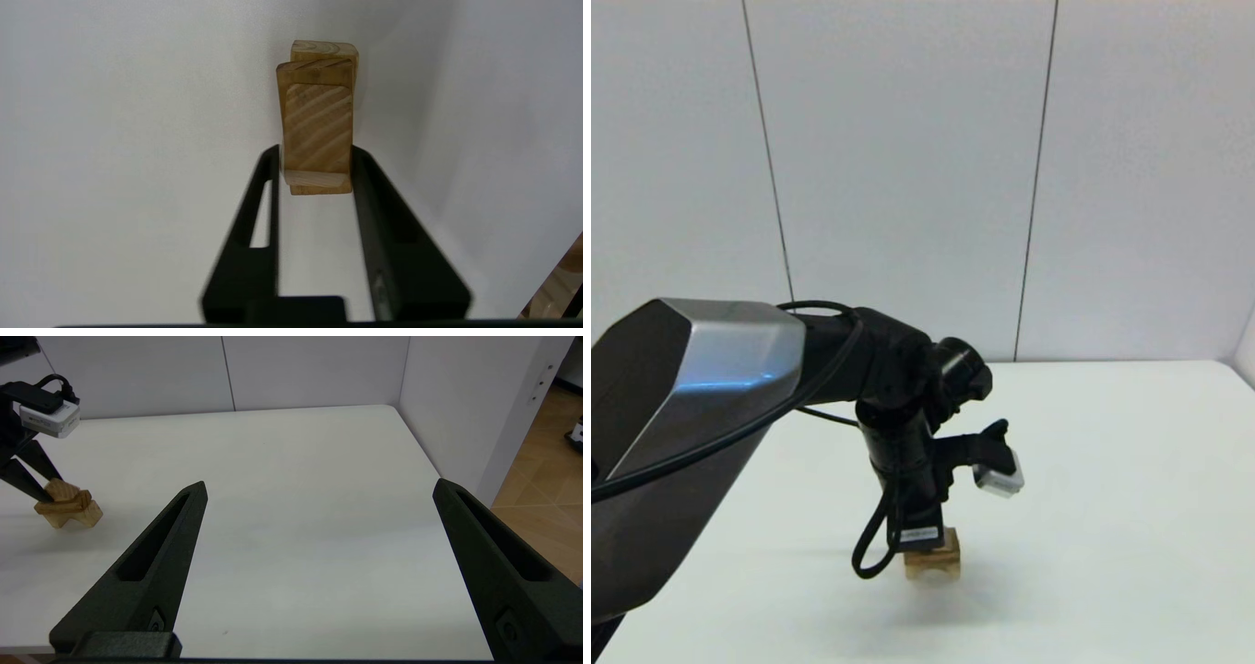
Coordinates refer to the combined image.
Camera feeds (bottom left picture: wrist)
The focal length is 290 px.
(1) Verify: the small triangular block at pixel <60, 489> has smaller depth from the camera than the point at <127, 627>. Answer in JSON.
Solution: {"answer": false}
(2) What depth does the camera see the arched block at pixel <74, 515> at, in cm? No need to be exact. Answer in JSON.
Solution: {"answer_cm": 40}
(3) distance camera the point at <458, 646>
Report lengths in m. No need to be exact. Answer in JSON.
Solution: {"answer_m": 0.26}
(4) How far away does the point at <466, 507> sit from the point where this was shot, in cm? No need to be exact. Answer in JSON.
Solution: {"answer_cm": 10}
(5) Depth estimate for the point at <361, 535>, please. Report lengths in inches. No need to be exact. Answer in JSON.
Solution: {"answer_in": 15}
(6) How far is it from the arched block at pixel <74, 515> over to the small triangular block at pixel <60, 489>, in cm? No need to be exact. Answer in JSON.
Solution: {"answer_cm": 4}
